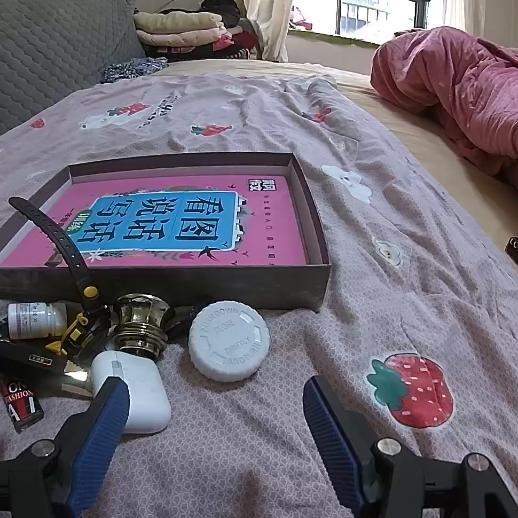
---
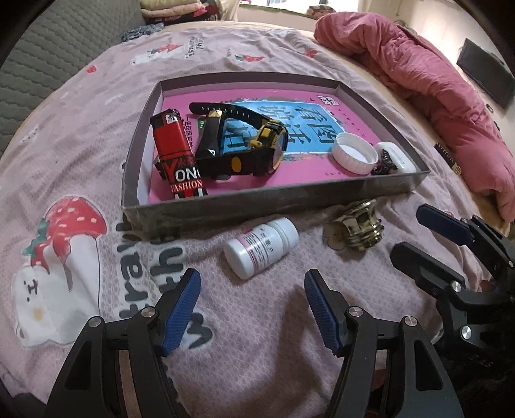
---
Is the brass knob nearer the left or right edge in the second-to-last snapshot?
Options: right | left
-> left
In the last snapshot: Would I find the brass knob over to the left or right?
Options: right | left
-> right
